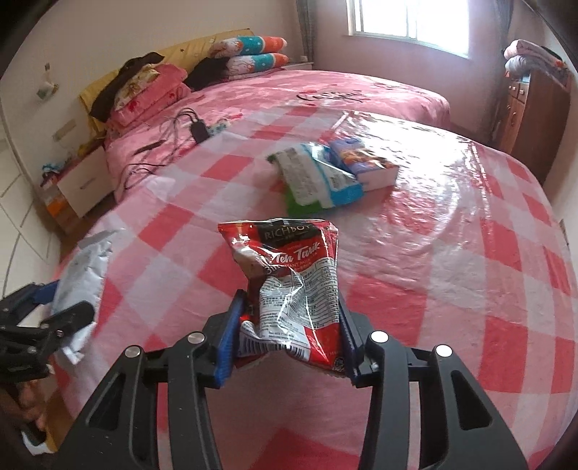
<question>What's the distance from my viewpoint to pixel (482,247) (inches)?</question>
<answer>5.9</answer>
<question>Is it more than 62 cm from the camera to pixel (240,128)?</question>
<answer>no</answer>
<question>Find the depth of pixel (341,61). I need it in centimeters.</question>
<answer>202.3</answer>
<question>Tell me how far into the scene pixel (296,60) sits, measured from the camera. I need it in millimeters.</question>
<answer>2166</answer>
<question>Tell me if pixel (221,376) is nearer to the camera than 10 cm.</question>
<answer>yes</answer>
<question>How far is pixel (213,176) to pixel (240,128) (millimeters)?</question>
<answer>146</answer>
